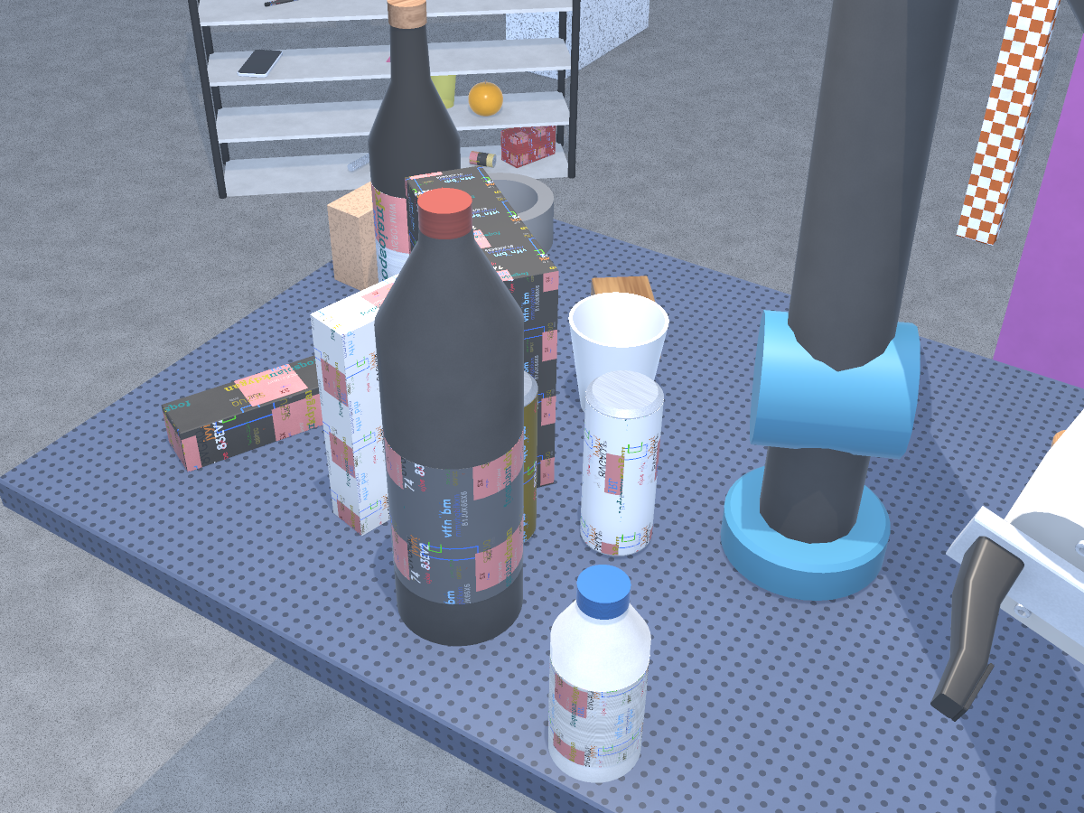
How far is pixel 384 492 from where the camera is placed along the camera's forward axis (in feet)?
3.042

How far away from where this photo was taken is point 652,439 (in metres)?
0.858

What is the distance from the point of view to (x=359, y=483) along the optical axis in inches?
35.56

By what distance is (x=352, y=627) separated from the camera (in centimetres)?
86.1

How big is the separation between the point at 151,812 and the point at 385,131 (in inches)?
42.08

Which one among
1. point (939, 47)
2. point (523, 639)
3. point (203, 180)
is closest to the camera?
point (939, 47)

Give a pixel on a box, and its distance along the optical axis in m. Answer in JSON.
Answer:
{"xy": [244, 414], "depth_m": 0.987}

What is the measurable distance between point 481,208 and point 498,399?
0.243m

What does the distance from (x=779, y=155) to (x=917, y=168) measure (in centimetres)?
257.7

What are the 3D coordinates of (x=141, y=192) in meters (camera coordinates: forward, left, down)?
(3.034, 0.962, -0.513)

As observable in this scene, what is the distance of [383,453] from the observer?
2.975 feet

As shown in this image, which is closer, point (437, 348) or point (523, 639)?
point (437, 348)

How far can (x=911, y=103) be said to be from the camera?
0.711m

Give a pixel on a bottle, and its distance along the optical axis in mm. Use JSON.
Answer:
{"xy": [453, 431], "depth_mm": 737}

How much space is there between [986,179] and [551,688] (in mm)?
2378

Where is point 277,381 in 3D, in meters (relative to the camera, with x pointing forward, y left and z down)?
(1.018, 0.213, -0.020)

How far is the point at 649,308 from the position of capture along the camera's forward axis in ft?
3.400

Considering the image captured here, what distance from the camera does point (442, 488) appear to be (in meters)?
0.764

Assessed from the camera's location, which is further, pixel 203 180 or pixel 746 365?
pixel 203 180
